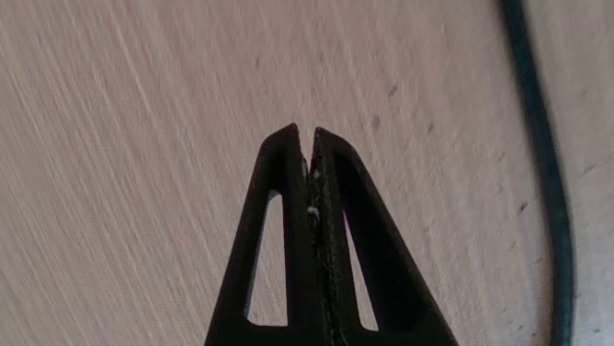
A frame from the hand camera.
Camera distance of the spot at <142, 273>? Approx. 22.3 cm
Camera distance of the spot at <608, 169>? Approx. 17.0 cm
Camera distance of the spot at <22, 112>? Approx. 20.4 cm
Camera distance of the spot at <295, 51>? Approx. 17.4 cm
